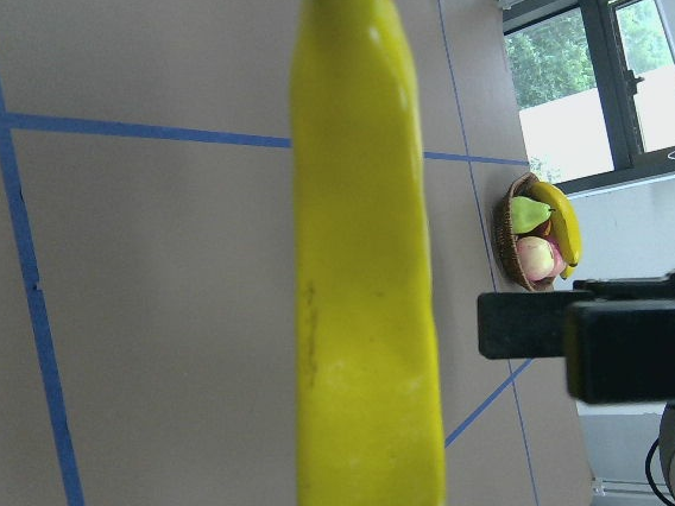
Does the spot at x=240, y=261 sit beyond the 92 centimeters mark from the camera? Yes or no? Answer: No
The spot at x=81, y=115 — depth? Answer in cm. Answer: Approximately 38 centimeters
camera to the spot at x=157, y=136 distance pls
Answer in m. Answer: Approximately 0.43 meters
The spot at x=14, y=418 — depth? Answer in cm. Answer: Approximately 31 centimeters
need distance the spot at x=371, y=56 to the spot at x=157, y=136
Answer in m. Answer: Approximately 0.34 meters
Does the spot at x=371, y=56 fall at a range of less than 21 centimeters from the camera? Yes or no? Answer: Yes
